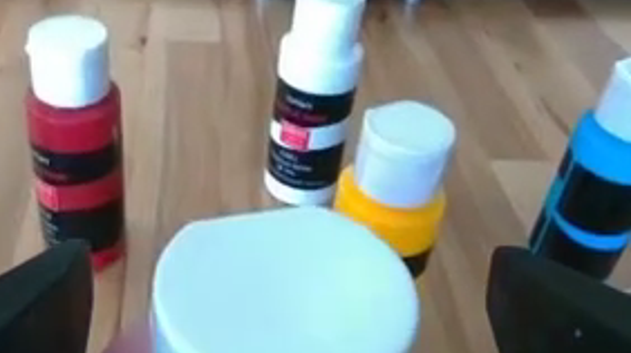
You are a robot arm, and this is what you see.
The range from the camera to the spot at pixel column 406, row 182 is 0.21 metres.
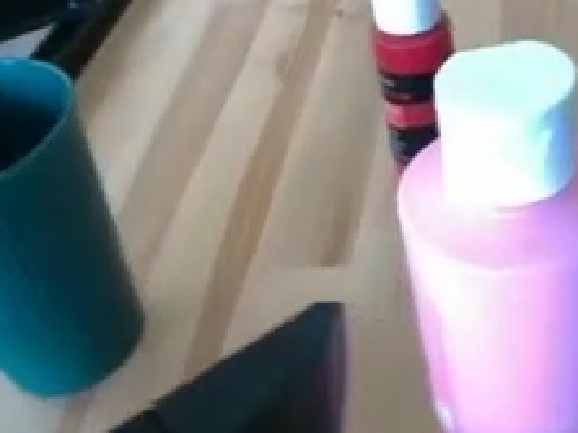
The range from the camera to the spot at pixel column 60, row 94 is 0.30 metres.
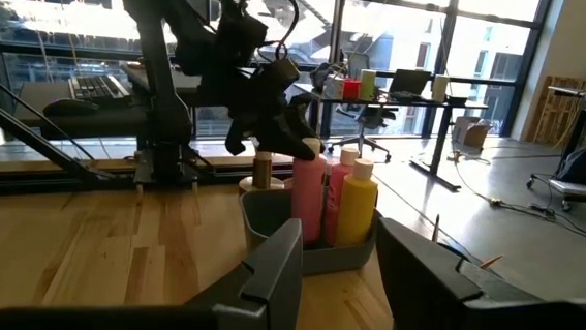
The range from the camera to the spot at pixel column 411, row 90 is 2.71 metres.
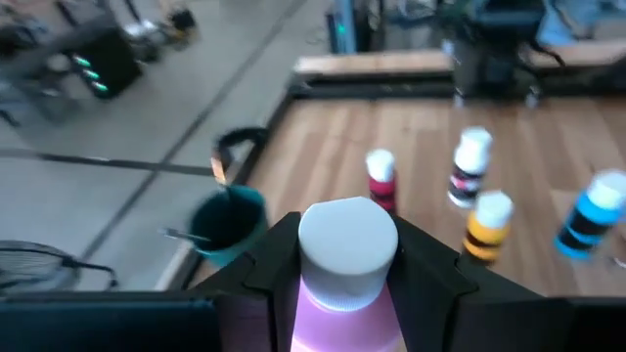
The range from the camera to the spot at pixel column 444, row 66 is 0.61 metres.
